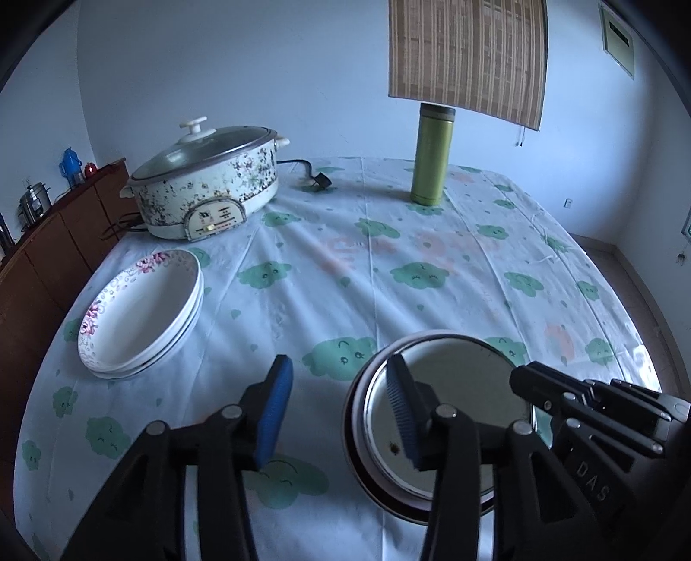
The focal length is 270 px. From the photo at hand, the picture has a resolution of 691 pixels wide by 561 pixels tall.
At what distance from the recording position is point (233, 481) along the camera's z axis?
4.9 centimetres

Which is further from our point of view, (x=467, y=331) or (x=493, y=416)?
(x=467, y=331)

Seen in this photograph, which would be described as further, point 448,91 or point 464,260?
point 448,91

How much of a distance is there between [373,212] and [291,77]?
4.946 feet

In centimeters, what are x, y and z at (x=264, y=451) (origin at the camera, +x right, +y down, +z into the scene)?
(-2.3, 4.9, 7.1)

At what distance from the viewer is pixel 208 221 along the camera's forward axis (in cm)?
34.6

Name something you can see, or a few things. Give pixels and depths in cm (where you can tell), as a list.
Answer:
- green flask (432, 156): 38.0 cm
- enamel bowl (468, 377): 15.9 cm
- hanging bamboo blind (467, 61)
- worktop (389, 268): 31.8 cm
- speckled electric cooker (207, 190): 32.2 cm

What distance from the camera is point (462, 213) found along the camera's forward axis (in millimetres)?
424

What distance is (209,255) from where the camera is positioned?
34.1 centimetres

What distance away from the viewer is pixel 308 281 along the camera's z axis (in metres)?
0.302

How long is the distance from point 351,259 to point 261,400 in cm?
26.1

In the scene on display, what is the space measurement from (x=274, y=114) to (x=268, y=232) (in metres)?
1.524

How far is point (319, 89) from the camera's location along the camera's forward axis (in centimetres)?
128.5

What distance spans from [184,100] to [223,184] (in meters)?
1.770

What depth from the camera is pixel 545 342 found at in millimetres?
233

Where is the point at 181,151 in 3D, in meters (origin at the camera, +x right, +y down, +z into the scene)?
(-0.256, -0.236, 0.328)

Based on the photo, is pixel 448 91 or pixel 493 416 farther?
pixel 448 91

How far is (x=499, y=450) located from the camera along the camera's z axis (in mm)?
63
